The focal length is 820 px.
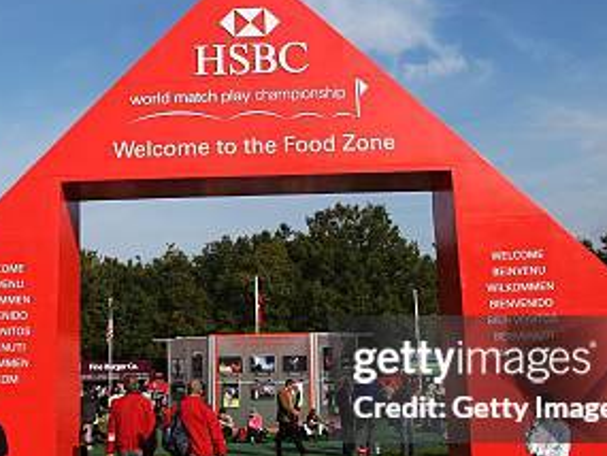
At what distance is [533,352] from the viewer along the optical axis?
967 cm

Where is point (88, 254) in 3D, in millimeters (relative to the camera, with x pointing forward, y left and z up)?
(59559, 15965, -1958)

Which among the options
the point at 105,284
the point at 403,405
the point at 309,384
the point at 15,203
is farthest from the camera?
the point at 105,284

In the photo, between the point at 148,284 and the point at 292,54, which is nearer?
the point at 292,54

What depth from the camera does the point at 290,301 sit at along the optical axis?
57349 millimetres

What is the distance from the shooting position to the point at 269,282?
56.7m

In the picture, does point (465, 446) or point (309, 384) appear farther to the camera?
point (309, 384)

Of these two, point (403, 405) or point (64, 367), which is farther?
point (403, 405)

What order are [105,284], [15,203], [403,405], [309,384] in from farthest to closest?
[105,284]
[309,384]
[403,405]
[15,203]

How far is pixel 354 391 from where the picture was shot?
1772 cm

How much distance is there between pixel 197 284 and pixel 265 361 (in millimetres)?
36897

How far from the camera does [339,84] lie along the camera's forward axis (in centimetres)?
988

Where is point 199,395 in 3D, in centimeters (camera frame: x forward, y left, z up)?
(944, 122, -194)

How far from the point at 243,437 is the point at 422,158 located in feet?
42.8

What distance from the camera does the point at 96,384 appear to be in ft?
122

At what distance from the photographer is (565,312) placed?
9.73 metres

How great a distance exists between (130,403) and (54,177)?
2.85 metres

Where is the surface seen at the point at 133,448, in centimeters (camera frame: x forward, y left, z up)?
(927, 196, -253)

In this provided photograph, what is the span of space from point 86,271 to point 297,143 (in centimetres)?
4820

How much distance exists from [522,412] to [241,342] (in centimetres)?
1374

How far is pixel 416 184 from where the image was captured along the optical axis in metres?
10.3

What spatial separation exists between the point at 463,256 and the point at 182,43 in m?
4.20

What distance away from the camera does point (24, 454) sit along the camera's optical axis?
29.3ft
